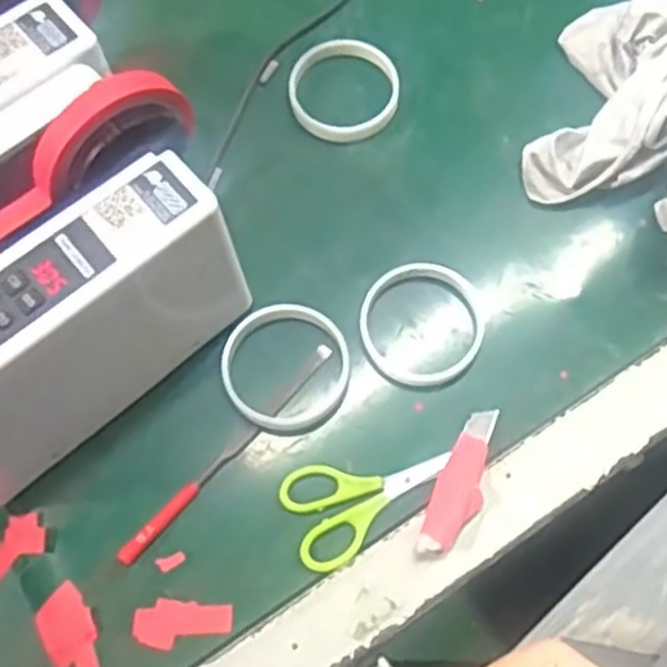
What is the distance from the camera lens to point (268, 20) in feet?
2.244

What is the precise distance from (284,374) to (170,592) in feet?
0.495

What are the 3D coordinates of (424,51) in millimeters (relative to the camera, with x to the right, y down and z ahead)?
(72, -225, 641)

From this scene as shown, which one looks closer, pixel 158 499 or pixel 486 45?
pixel 158 499

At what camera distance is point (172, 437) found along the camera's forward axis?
21.63 inches

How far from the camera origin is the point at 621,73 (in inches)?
24.22

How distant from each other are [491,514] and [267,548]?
0.141m

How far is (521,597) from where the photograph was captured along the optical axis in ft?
1.674

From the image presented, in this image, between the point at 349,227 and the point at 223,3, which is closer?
the point at 349,227

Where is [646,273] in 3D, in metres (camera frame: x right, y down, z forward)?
(0.226, -0.043, 0.582)

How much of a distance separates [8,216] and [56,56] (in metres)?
0.101

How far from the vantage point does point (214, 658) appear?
1.677ft

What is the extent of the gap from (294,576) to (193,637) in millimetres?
69

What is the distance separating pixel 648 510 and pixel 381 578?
0.177 metres

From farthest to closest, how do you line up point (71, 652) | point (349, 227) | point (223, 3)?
point (223, 3)
point (349, 227)
point (71, 652)

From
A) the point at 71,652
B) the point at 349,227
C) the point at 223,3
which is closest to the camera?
the point at 71,652

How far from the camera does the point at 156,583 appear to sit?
1.725 ft

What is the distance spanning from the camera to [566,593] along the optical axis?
20.35 inches

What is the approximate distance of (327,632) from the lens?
0.507 metres

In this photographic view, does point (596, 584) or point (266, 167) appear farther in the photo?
point (266, 167)

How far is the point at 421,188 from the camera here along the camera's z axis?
2.018 feet

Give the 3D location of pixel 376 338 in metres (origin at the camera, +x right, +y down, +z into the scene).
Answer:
(0.030, 0.003, 0.566)

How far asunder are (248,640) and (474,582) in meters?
0.140
